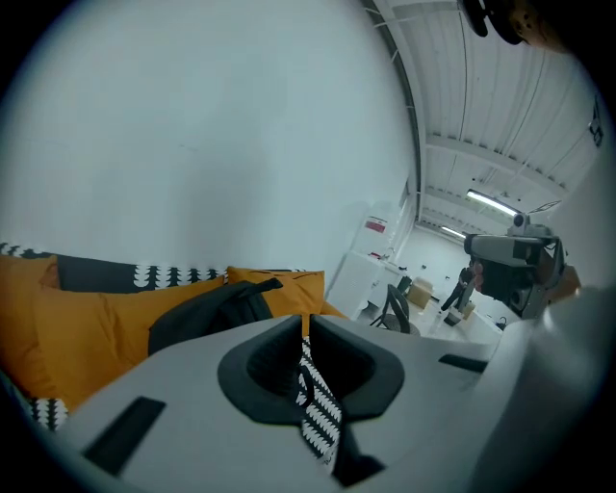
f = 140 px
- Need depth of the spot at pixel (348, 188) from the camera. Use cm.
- approx. 100.3 centimetres
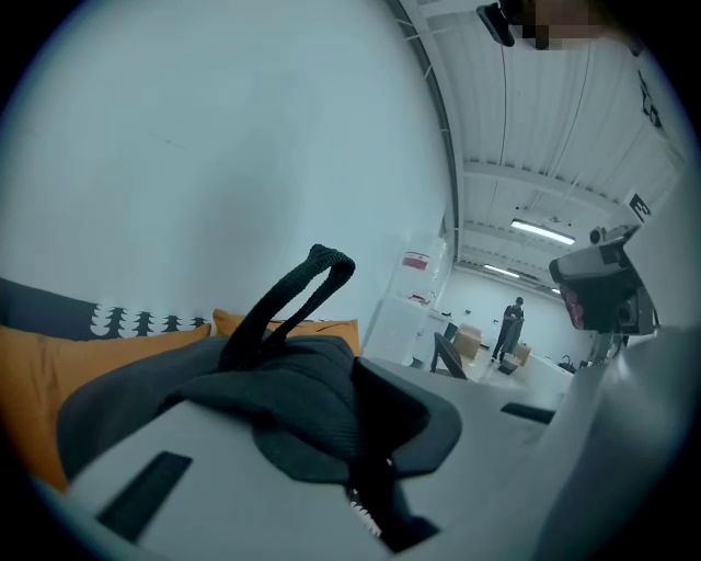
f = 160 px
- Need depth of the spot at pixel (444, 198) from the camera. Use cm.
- approx. 225.5 centimetres
